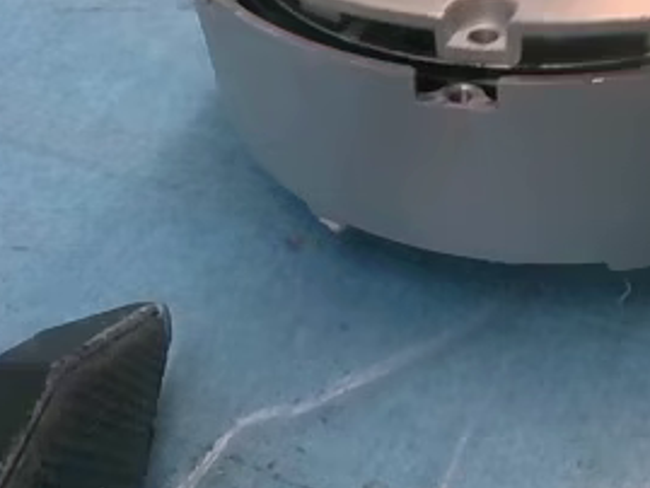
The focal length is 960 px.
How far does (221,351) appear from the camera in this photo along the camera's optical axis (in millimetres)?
115

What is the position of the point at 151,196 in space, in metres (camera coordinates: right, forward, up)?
(-0.024, 0.137, 0.007)

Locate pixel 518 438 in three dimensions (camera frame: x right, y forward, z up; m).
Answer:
(0.021, 0.101, -0.021)

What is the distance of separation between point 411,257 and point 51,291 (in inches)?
1.85

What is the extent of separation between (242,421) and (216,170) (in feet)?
0.144

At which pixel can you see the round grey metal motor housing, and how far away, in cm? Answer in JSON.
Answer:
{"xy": [581, 122], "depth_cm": 8.7}

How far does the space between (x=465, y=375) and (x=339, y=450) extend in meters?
0.017

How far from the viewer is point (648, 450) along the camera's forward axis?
0.097 metres

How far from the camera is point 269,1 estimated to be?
0.324 ft

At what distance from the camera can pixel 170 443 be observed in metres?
0.107

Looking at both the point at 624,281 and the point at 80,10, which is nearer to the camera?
the point at 624,281

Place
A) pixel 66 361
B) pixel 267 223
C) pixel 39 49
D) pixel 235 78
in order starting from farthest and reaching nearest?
pixel 39 49 → pixel 267 223 → pixel 235 78 → pixel 66 361

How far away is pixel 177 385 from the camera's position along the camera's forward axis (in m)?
0.113

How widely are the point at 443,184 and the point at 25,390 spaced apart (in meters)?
0.044

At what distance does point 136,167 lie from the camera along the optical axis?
14.2 cm

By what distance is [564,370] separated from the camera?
10.6 cm

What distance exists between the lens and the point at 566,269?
11.6 cm

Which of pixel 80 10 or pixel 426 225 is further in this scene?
pixel 80 10
